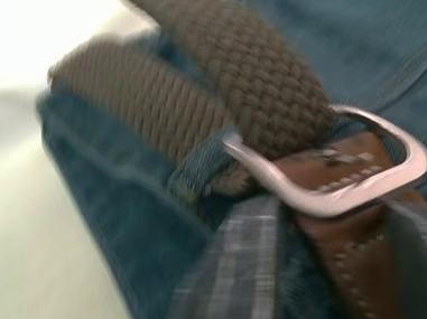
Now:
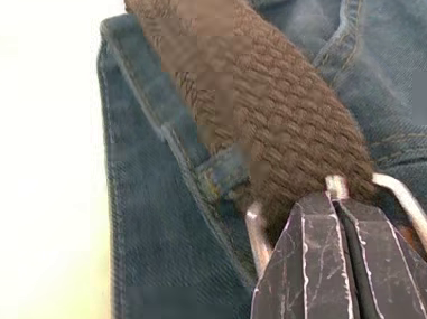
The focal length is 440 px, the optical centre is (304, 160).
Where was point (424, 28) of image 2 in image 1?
[320, 20]
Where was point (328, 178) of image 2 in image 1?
moved
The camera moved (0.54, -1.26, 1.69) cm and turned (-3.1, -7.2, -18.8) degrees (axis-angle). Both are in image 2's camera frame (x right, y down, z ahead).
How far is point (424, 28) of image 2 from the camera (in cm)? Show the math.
Same point in image 1: (320, 20)
Lens distortion: small
Corrected for the turn = (320, 20) rotated by (3.1, 7.2, 18.8) degrees = (426, 13)
Disparity in y = 13 − 28 = -15 px
Pixels from centre = 13 − 160 = -147 px
Depth = (focal length × move down − pixels from centre × move ahead) ÷ disparity = (440 × (-1.26) − (-147) × 1.69) ÷ (-15) = (-554.4 − (-248.43)) ÷ (-15) = -305.97 ÷ (-15) = 20.4 cm
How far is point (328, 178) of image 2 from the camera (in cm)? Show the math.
Same point in image 1: it moved, so can't triangulate
Depth by eye ≈ 10.5 cm
